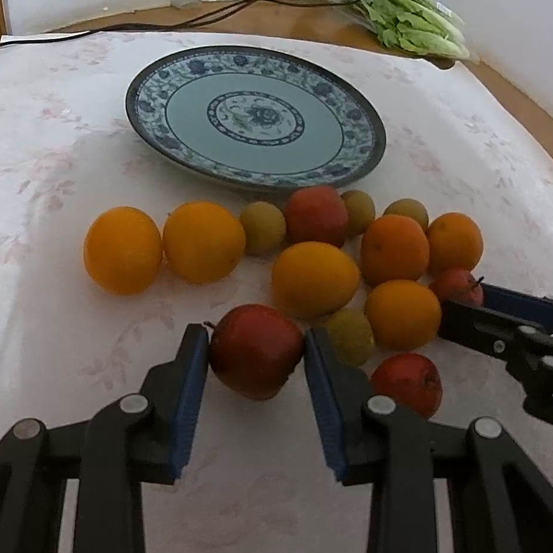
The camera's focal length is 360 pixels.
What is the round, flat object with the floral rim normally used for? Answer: Serving or holding food
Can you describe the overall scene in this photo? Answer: A table covered with a pale floral cloth holds a group of round red, orange and greenish fruits in front of an empty patterned plate. Dark gripper fingers reach in from the bottom, and another dark gripper comes in from the right. A leafy green vegetable lies in the background at the top right.
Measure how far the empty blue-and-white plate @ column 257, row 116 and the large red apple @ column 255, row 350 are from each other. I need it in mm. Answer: 177 mm.
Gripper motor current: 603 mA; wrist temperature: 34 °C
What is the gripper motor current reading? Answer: 603 mA
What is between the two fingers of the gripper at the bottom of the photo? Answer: A round red fruit that looks like an apple is between the fingers.
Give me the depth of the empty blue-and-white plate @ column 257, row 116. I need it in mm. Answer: 239 mm.
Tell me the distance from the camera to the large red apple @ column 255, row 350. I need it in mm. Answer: 109 mm.
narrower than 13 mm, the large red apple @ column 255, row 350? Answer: No.
